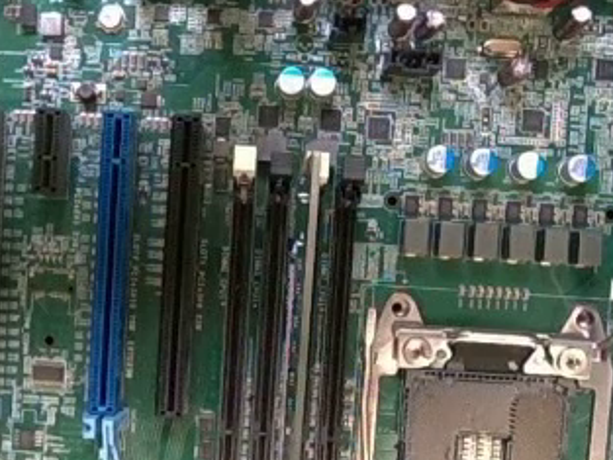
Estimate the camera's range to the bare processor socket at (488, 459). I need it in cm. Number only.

23.9

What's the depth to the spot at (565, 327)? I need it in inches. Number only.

9.6

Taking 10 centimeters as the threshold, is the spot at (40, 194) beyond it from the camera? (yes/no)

Yes.

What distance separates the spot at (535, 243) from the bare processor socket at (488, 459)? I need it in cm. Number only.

6.7

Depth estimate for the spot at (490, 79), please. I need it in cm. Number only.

24.7

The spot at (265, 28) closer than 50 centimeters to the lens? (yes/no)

Yes.

